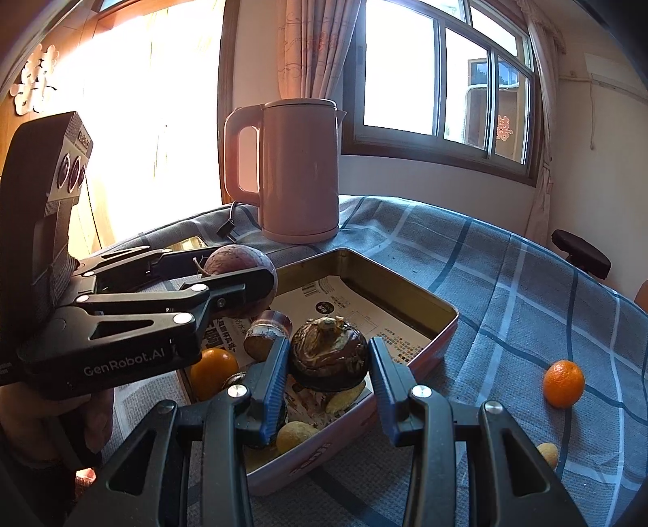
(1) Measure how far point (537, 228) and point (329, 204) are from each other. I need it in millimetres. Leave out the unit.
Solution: 2262
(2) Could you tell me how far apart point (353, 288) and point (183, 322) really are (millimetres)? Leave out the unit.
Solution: 223
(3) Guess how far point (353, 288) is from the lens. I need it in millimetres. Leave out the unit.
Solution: 283
